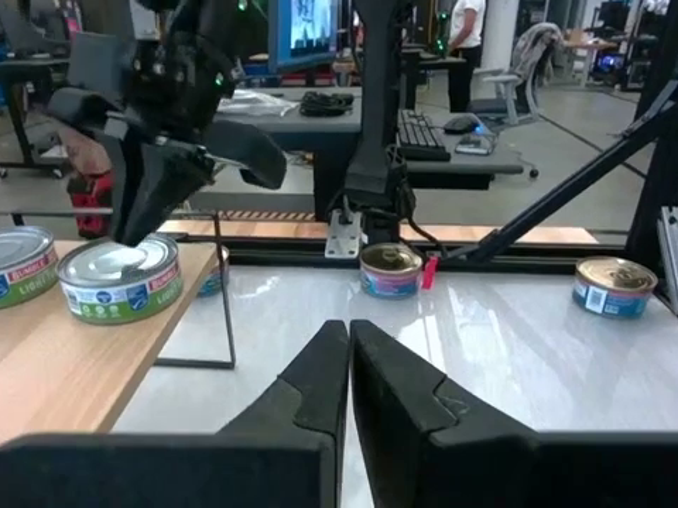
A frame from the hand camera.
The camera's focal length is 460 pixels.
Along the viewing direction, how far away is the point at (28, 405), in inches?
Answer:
approximately 9.5 in
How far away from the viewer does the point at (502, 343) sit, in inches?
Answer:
approximately 21.1 in
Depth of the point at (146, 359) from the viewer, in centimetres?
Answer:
approximately 28.2 cm
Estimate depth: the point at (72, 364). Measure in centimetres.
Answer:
approximately 27.2 cm
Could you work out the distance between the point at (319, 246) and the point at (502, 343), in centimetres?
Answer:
approximately 31.7 cm
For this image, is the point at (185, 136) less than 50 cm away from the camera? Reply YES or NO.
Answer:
YES
